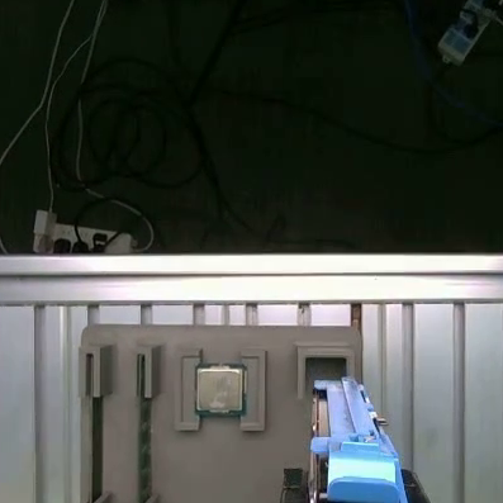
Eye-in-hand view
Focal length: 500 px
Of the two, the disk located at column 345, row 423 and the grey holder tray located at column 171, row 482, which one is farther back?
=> grey holder tray
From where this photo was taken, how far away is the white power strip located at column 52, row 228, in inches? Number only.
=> 46.0
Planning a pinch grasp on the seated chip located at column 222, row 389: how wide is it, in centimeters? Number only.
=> 3.5
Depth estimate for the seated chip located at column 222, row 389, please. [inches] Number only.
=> 14.1
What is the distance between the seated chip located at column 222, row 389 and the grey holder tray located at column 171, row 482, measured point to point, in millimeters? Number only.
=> 81
